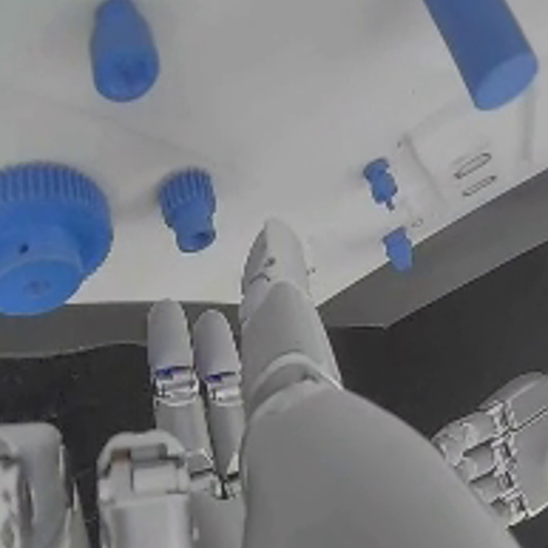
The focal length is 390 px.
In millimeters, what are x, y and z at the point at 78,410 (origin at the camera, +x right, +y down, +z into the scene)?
(-363, 180, 637)

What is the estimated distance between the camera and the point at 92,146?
0.10m

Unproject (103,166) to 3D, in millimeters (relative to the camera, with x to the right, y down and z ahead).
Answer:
(-47, -25, 103)

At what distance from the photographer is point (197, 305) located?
22.3 cm

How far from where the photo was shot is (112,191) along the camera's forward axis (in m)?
0.11

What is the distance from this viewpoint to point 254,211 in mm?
158

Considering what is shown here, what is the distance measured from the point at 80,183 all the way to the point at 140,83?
42mm

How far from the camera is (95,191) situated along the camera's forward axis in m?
0.10

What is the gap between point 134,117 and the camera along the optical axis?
3.68 inches

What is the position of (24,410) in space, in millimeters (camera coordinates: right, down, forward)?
(-430, 158, 564)

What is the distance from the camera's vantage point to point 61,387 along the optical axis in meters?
0.62

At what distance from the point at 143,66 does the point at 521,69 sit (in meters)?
0.07

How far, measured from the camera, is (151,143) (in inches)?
4.09

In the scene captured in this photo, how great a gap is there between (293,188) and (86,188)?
0.261ft

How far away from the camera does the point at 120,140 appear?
98mm
